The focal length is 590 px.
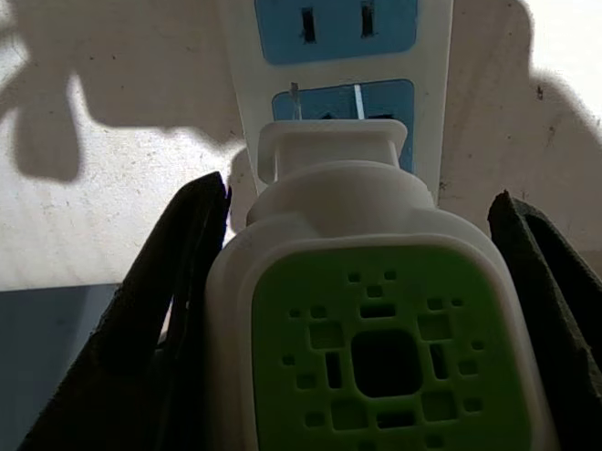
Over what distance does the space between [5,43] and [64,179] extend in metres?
0.046

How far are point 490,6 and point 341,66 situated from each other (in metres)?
0.049

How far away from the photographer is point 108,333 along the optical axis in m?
0.085

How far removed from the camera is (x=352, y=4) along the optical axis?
5.07 inches

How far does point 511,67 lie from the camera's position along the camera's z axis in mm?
169

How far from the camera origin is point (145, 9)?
0.149m

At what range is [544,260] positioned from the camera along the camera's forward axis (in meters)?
0.103

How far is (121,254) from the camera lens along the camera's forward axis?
0.688ft

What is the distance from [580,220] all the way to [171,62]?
15.3 cm

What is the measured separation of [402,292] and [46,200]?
0.489 feet

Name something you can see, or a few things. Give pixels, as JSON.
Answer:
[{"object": "strip", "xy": [447, 64]}]

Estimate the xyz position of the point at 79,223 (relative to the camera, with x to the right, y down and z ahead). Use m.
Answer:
(-0.075, -0.001, 0.199)

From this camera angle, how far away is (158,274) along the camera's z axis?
3.75 inches

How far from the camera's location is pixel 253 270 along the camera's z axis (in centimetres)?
8.1

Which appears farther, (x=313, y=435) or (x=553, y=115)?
(x=553, y=115)

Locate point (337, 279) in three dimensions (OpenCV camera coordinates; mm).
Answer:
(5, 7, 81)

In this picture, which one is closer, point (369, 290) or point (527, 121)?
point (369, 290)

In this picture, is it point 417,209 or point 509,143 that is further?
point 509,143
